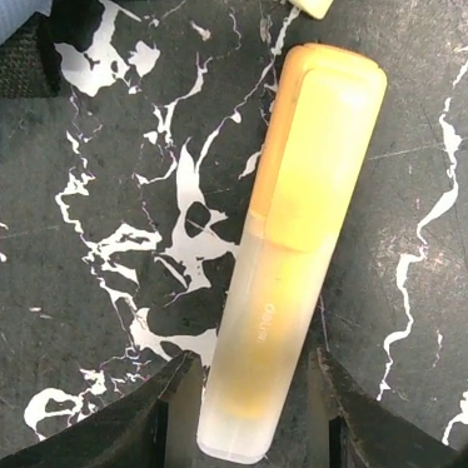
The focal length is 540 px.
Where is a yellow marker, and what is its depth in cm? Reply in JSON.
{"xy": [332, 83], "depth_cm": 11.3}
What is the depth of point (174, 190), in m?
0.144
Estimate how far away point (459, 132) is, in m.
0.135
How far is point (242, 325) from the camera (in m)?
0.137
